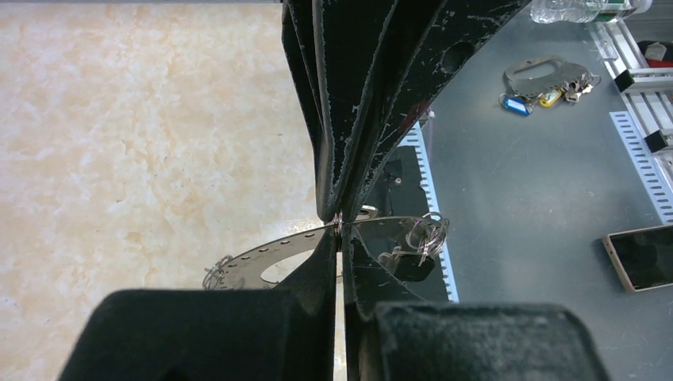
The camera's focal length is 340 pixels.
Estimate the camera's range to the point at (x=34, y=109). Use millimetres.
498
which one closer to camera, the point at (x=655, y=48) or the point at (x=446, y=136)?
point at (x=446, y=136)
i need the depth for the point at (x=151, y=108)
Use millimetres.
515
Is the point at (x=37, y=48) more than 1000 millimeters from where the picture was taken? (Y/N)
N.
Depth of the point at (x=96, y=63) from the viewer in millimetres?
539
what depth is the point at (x=50, y=162) at
Use millimetres.
468
Let me check the distance from the point at (x=37, y=48) to the point at (x=446, y=136). Use millimetres.
664
Based on this photo, what's the distance between the point at (x=151, y=108) and the point at (x=34, y=109) in millimetres?
165
